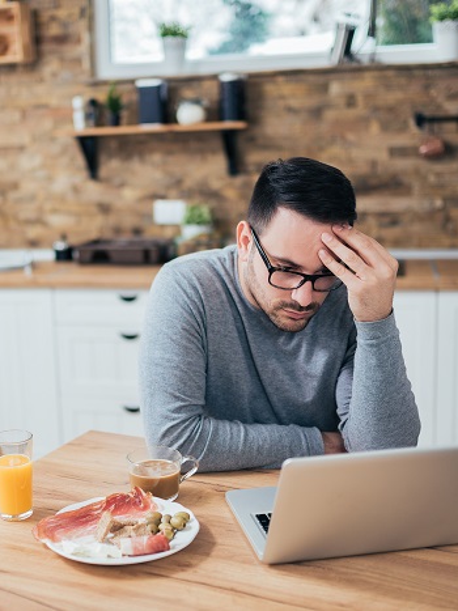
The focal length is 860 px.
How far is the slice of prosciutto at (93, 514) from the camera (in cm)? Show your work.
Edges: (35, 536), (151, 496)
Real size: about 19.5 cm
Size in the image = sqrt((151 - 35)^2 + (536 - 496)^2) = 123 px
Distance = focal length * real size / size in the image = 860 * 19.5 / 123 = 136.3 cm
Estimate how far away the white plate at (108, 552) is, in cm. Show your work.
Edges: (41, 540), (191, 543)
Real size: about 22.4 cm
Size in the image = sqrt((191 - 41)^2 + (543 - 540)^2) = 150 px
Distance = focal length * real size / size in the image = 860 * 22.4 / 150 = 128.4 cm
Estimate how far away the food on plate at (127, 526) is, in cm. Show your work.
Edges: (46, 547), (190, 510)
Real size: about 22.8 cm
Size in the image = sqrt((190 - 46)^2 + (547 - 510)^2) = 149 px
Distance = focal length * real size / size in the image = 860 * 22.8 / 149 = 131.6 cm
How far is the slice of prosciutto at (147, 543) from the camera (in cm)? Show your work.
Edges: (119, 548), (170, 542)
Real size: about 7.5 cm
Size in the image = sqrt((170 - 119)^2 + (548 - 542)^2) = 51 px
Distance = focal length * real size / size in the image = 860 * 7.5 / 51 = 126.5 cm
